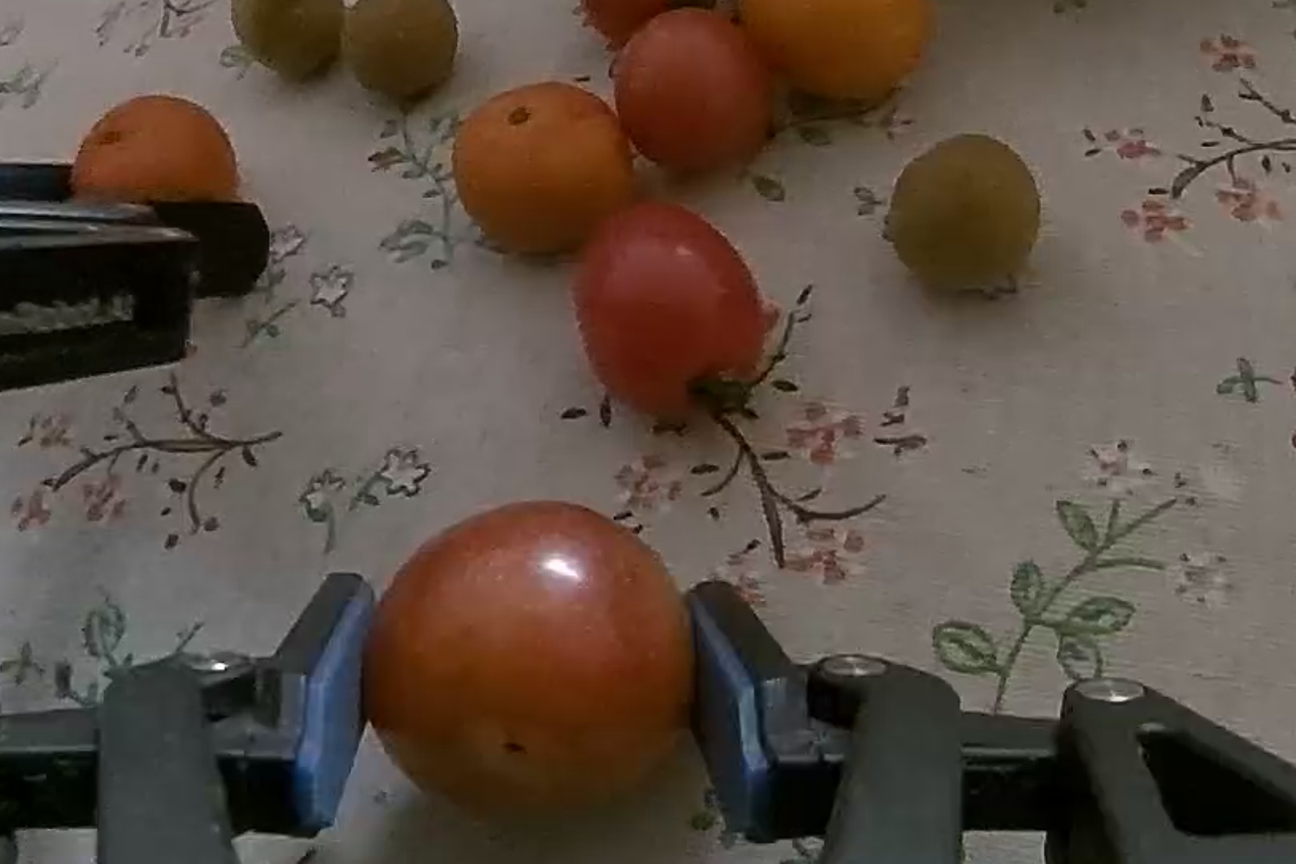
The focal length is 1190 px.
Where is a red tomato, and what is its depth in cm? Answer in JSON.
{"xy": [667, 298], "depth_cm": 17.6}
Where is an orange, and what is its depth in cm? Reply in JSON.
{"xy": [542, 163], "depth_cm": 20.4}
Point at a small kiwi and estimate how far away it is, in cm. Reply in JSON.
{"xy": [968, 206], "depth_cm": 17.2}
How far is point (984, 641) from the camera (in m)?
0.154
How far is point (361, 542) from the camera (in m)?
0.196
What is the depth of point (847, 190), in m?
0.207
